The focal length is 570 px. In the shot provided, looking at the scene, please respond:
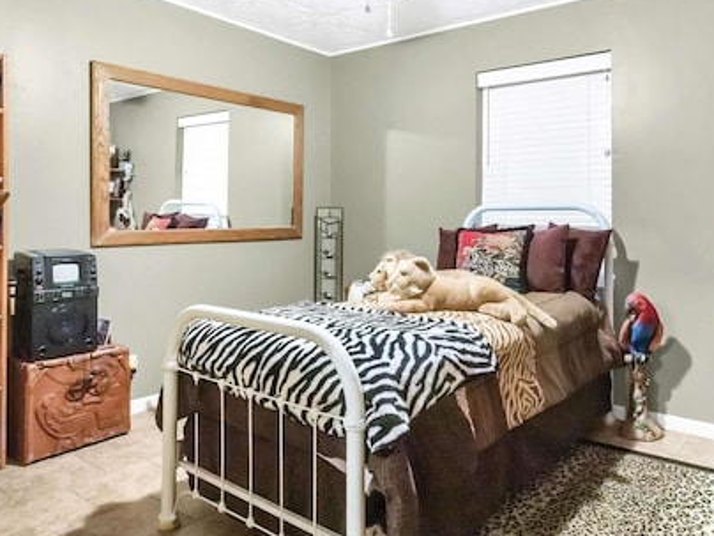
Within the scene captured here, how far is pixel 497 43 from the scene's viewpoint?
3661 millimetres

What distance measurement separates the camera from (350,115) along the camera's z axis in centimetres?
454

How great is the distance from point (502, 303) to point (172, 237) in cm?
225

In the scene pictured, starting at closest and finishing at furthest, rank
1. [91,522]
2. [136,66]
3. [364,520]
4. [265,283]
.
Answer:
[364,520]
[91,522]
[136,66]
[265,283]

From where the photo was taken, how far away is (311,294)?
4.57 meters

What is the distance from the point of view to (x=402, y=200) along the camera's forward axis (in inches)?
166

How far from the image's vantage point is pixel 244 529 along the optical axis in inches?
85.7

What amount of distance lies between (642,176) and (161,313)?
3006mm

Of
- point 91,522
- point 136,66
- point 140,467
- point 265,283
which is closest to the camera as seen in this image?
point 91,522

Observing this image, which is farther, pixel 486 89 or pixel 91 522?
pixel 486 89

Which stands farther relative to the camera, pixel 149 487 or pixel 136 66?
pixel 136 66

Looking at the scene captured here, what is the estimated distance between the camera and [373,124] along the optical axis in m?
4.38

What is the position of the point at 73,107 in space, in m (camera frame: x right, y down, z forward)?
(-1.51, -0.86, 3.33)

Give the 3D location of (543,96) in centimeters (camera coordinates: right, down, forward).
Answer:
(119, -109, 353)

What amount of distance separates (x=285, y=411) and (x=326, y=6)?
2790mm

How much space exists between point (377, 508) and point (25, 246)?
2458 mm

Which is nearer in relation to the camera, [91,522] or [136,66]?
[91,522]

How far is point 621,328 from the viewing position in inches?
122

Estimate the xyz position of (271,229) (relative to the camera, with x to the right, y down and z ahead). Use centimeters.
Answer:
(-60, -28, 429)

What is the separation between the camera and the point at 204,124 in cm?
387

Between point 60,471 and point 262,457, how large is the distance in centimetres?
138

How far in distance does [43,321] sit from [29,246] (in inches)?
18.7

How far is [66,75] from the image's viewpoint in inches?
130
